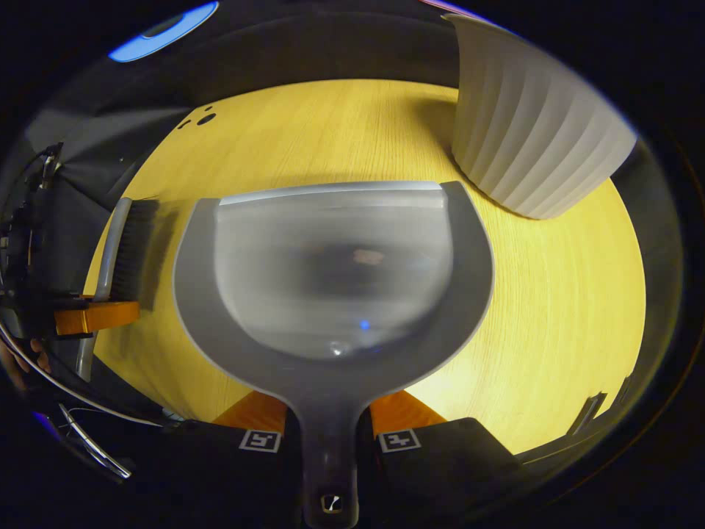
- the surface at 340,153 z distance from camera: 24.8 centimeters.
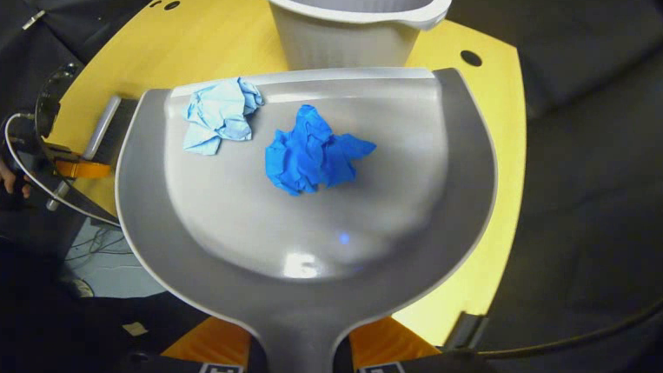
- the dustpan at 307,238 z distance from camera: 15.3 centimeters.
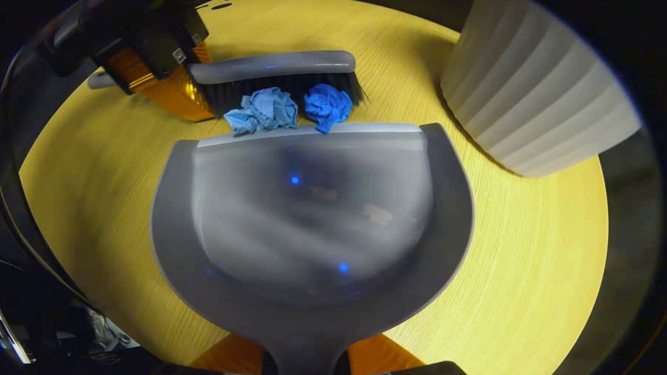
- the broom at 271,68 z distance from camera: 14.8 centimeters.
